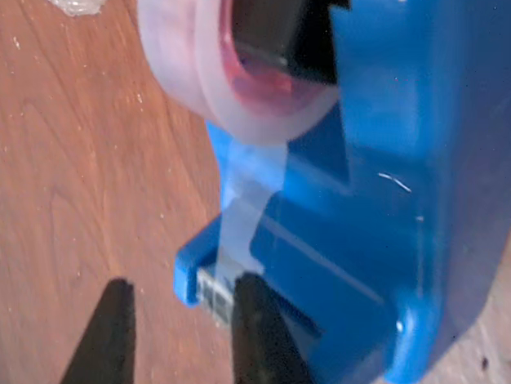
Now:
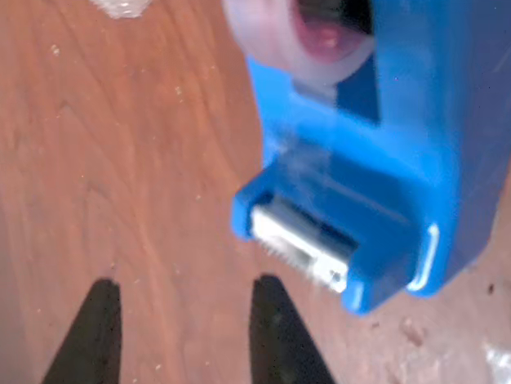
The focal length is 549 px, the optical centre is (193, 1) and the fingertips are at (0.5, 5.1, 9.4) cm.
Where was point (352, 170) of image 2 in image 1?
[312, 233]
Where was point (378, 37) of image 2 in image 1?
[344, 83]
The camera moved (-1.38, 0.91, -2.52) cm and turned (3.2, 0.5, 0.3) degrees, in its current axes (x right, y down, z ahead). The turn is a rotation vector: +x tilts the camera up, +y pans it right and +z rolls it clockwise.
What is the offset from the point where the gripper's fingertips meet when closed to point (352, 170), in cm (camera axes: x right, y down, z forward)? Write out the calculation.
In image 1: (312, 233)
Lens distortion: small
With the camera's turn undone = (312, 233) rotated by (-3.2, -0.5, -0.3) degrees = (311, 269)
Shift in y = 269 - 170 = 99 px
Pixels from centre = 269 - 1 = 268 px
Depth = (focal length * move down - pixels from centre * move ahead) / shift = (549 * 0.91 - 268 * (-2.52)) / 99 = (499.59 - (-675.36)) / 99 = 1174.95 / 99 = 11.9 cm
Right of the camera ≈ 3.4 cm
Down from the camera ≈ 3.4 cm
Offset = (right, down, depth) - fingertips = (3.4, 3.4, 11.9) - (0.5, 5.1, 9.4) = (2.9, -1.7, 2.5) cm
Is that point where the fingertips would close? no
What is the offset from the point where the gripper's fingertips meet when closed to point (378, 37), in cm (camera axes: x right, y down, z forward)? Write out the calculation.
In image 1: (344, 83)
Lens distortion: small
With the camera's turn undone = (344, 83) rotated by (-3.2, -0.5, -0.3) degrees = (341, 114)
Shift in y = 114 - 37 = 77 px
Pixels from centre = 114 - 1 = 113 px
Depth = (focal length * move down - pixels from centre * move ahead) / shift = (549 * 0.91 - 113 * (-2.52)) / 77 = (499.59 - (-284.76)) / 77 = 784.35 / 77 = 10.2 cm
Right of the camera = (x - centre x) * depth / focal length = (378 - 193) * 10.2 / 549 = 3.4 cm
Down from the camera = (y - centre y) * depth / focal length = (37 - 1) * 10.2 / 549 = 0.7 cm
Offset = (right, down, depth) - fingertips = (3.4, 0.7, 10.2) - (0.5, 5.1, 9.4) = (2.9, -4.4, 0.8) cm
Is that point where the fingertips would close? no
